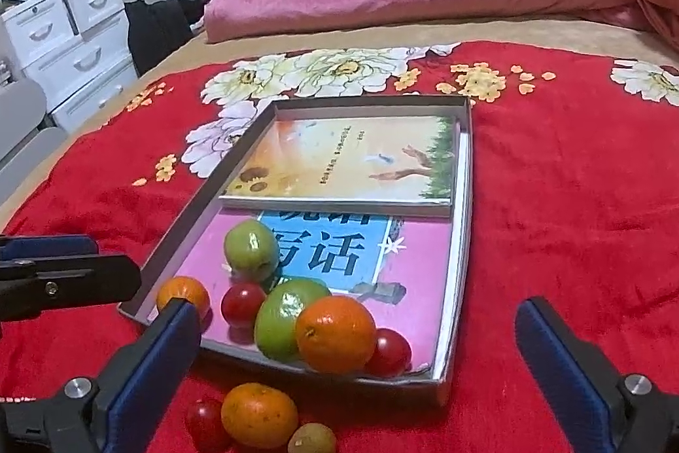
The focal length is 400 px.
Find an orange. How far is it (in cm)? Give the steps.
Pixel: (333, 327)
Opposite edges: (295, 334), (376, 334)
Span in pixels = 376 − 295 = 81 px
Real span ≈ 3.9 cm
Distance from the camera = focal length × real span / span in pixels = 400 × 3.9 / 81 = 19.3 cm
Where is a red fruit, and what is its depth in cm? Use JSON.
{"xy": [207, 431], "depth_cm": 18.5}
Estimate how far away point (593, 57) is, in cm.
46.2
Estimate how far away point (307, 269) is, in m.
0.285
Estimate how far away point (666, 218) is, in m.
0.241
